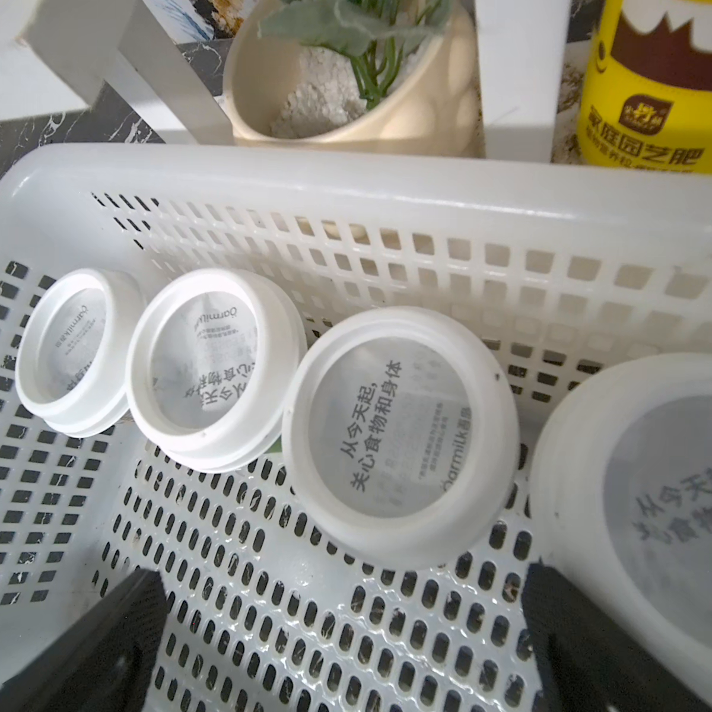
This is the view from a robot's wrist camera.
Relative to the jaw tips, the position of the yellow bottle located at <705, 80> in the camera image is higher.
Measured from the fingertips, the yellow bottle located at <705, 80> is 16.2 cm away.
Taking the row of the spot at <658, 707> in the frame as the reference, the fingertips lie above it.
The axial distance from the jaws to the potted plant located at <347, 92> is 14.6 cm.
